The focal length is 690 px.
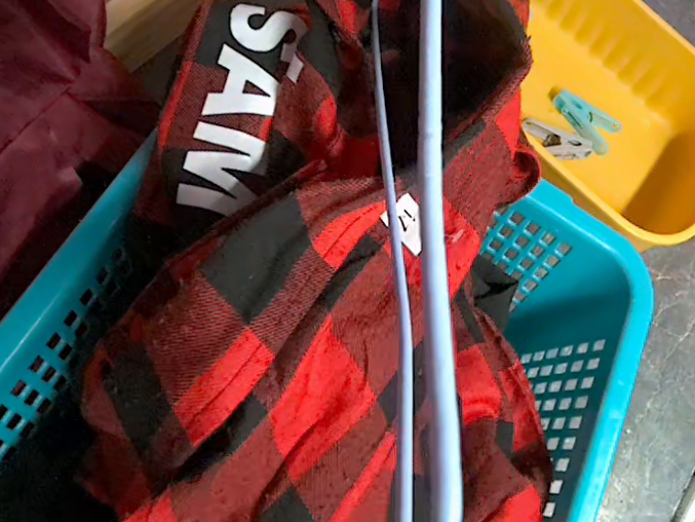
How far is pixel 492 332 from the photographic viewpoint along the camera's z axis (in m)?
0.377

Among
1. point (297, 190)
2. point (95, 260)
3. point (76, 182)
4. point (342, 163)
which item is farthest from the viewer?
point (76, 182)

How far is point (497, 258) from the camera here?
0.406m

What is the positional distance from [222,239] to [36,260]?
4.99 inches

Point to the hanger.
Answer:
(432,104)

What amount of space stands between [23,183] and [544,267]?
0.875ft

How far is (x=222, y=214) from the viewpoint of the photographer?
299 mm

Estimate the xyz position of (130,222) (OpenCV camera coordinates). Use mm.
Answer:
(-94, -18, 329)

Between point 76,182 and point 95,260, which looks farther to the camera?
point 76,182

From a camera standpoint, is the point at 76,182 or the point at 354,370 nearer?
the point at 354,370

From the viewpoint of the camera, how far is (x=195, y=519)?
0.251 meters

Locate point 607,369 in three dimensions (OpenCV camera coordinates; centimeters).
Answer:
(13.5, 5.2, 34.8)

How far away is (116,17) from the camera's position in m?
0.417

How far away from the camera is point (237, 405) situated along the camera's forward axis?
0.800 feet

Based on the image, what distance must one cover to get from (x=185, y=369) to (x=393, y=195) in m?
0.089

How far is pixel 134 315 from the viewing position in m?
0.302

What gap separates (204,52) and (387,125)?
0.328 ft

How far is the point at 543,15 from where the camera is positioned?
53.2 cm
